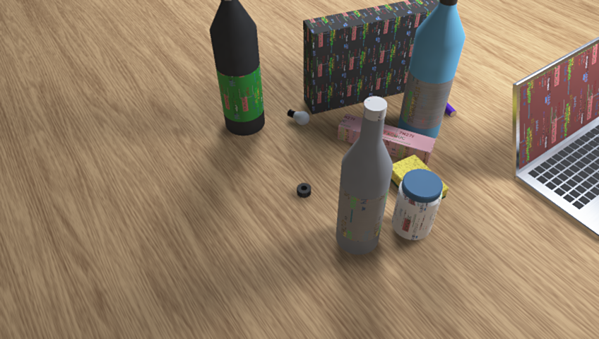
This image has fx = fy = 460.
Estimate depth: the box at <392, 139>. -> About 93.6 centimeters
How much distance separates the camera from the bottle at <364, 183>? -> About 66.2 centimeters
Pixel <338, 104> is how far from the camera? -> About 105.5 centimeters
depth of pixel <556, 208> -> About 85.3 centimeters
